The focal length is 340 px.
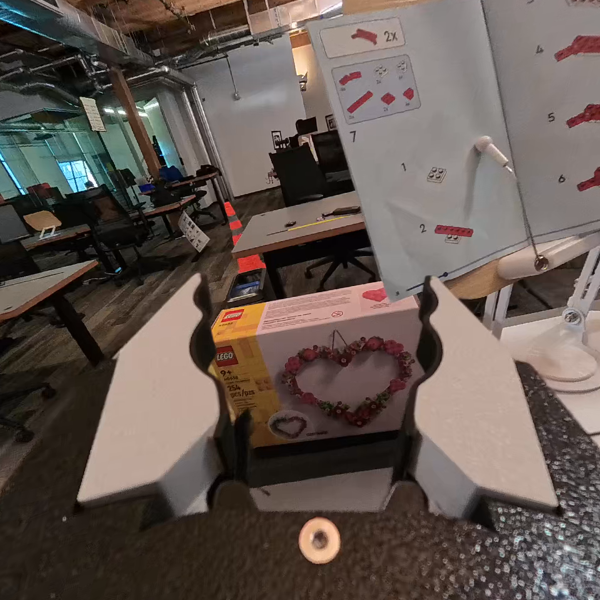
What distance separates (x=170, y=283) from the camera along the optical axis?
3.708 m

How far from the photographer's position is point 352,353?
291 millimetres

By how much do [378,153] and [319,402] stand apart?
0.222m

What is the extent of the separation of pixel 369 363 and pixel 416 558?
0.831ft

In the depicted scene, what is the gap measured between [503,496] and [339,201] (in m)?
2.006

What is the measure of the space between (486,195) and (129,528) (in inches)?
10.27

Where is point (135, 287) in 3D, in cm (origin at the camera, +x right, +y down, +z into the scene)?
(-181.9, -13.0, 382.7)

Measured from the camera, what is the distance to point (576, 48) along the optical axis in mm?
211

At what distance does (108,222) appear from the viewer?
148.59 inches

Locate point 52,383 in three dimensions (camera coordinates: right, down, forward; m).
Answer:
(-1.670, 0.569, 2.341)

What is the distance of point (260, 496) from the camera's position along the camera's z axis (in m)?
0.308

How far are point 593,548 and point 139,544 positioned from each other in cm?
7.0

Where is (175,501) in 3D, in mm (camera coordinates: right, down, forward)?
(-24, 38, 64)

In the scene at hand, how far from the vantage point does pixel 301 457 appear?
0.332 metres

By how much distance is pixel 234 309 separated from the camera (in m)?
0.345

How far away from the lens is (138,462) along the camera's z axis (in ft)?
0.212

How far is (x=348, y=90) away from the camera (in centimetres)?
20.0
